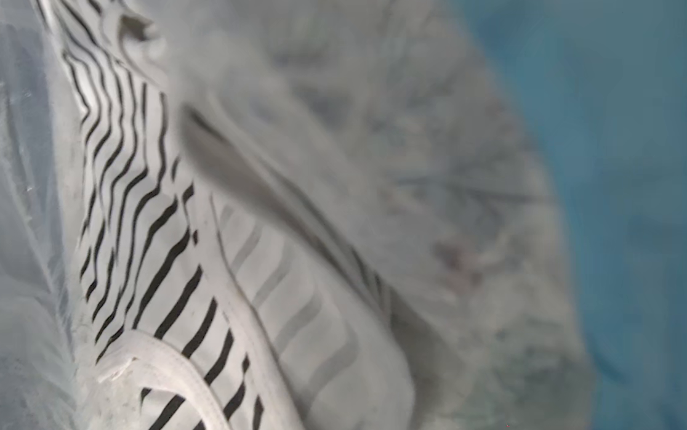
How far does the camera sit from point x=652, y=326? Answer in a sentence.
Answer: Point x=652, y=326 appears at a camera distance of 7.1 centimetres.
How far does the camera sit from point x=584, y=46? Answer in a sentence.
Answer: In this image, the depth of point x=584, y=46 is roughly 7.8 centimetres.
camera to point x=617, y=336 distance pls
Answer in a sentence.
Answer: Relative to the camera, point x=617, y=336 sits at a depth of 7.4 centimetres.
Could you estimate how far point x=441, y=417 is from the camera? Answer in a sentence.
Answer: The distance between the lens and point x=441, y=417 is 9.7 centimetres.
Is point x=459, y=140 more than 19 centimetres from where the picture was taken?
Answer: no
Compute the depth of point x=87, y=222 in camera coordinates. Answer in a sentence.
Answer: Looking through the camera, point x=87, y=222 is about 21.1 centimetres away.
